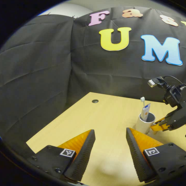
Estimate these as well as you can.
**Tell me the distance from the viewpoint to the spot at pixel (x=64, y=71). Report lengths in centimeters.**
Around 99.6 centimeters.

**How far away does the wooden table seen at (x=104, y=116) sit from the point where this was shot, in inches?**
20.0 inches or so.

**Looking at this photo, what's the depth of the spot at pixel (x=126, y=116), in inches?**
Estimated at 19.0 inches.

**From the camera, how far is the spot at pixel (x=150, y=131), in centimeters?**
Estimated at 32.1 centimeters.

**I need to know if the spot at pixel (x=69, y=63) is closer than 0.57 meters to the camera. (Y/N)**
N.

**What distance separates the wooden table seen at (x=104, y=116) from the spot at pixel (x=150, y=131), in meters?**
Just about 0.307 meters.

